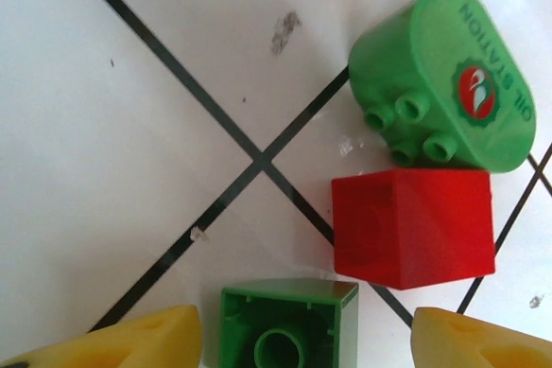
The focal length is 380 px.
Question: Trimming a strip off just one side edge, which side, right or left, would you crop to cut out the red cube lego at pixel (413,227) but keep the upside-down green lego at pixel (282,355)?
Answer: Right.

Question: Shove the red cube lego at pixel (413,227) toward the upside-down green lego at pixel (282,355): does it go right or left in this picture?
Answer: Left.

